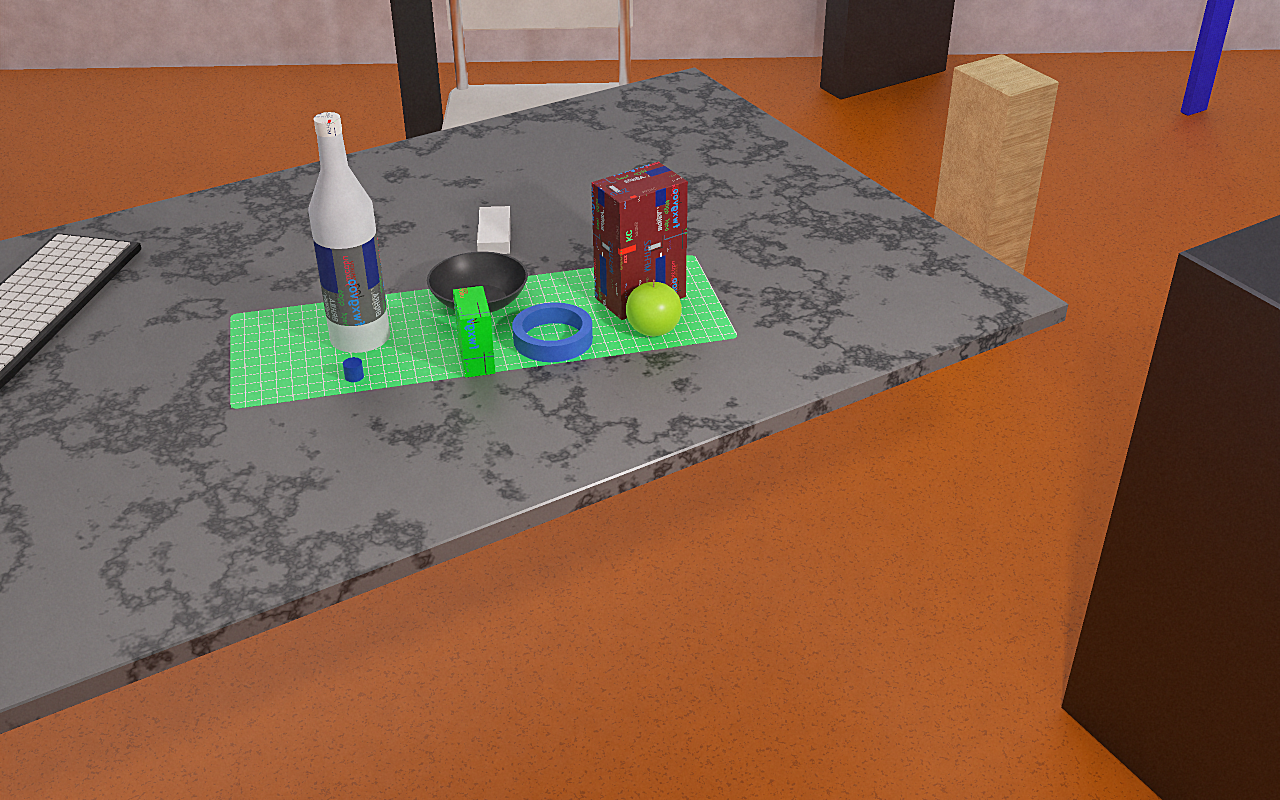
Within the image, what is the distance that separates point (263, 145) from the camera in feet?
13.237

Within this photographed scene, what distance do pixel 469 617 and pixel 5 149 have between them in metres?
2.441

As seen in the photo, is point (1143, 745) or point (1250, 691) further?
point (1143, 745)

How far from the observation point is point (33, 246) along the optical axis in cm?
195.9

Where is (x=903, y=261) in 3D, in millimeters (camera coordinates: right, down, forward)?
(363, -191, 1910)

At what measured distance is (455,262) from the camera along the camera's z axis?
73.02 inches

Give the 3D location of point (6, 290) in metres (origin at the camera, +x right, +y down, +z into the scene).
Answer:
(-0.838, -0.145, 1.833)

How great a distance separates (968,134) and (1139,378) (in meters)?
0.661

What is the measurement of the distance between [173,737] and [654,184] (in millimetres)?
1262

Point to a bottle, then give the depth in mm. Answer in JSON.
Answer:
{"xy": [346, 247], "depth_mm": 1650}

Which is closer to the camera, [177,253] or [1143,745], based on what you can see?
[177,253]

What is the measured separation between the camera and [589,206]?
2042 mm

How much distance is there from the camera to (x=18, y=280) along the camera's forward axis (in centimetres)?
185.2

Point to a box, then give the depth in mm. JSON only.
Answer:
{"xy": [638, 233], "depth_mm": 1734}

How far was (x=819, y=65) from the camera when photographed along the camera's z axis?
4.476m

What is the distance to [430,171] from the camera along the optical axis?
7.007ft

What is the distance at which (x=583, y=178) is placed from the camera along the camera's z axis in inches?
83.22

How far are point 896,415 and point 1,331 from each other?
5.990 ft
